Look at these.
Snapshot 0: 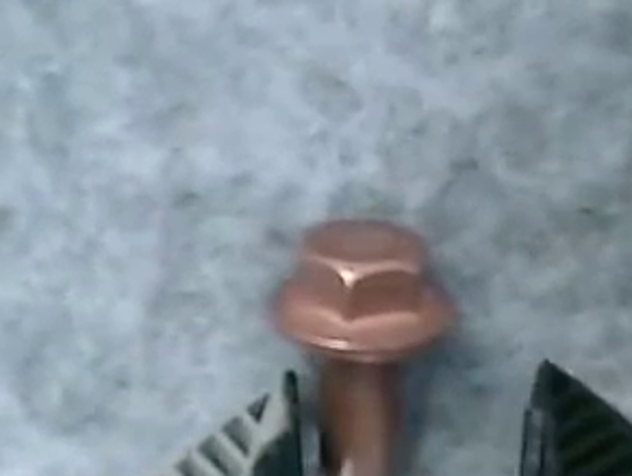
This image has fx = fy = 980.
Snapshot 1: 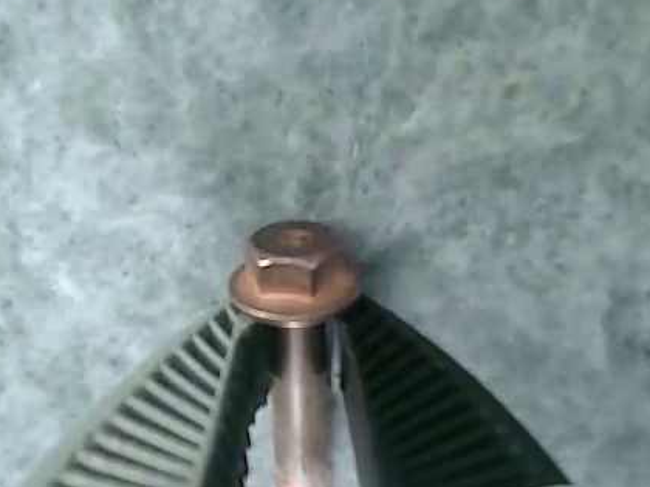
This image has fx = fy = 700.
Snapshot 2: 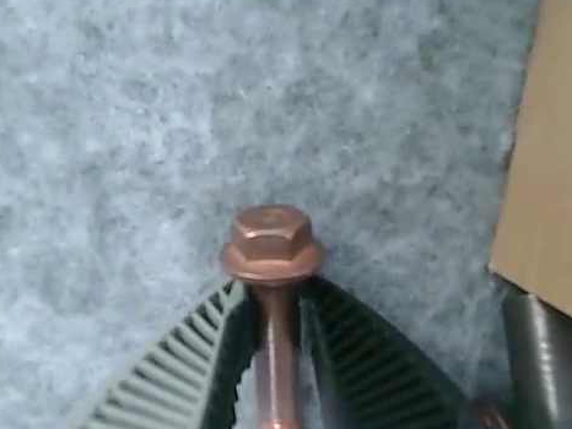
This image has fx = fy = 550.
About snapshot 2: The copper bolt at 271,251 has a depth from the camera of 105 mm.
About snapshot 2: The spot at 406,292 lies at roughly 124 mm from the camera.
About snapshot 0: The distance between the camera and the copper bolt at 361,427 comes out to 114 mm.
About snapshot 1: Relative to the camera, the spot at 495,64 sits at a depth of 113 mm.
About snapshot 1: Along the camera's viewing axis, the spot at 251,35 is 115 mm out.
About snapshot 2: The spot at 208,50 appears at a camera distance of 115 mm.
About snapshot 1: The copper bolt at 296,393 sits 121 mm from the camera.
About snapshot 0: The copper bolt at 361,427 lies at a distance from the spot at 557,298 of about 27 mm.
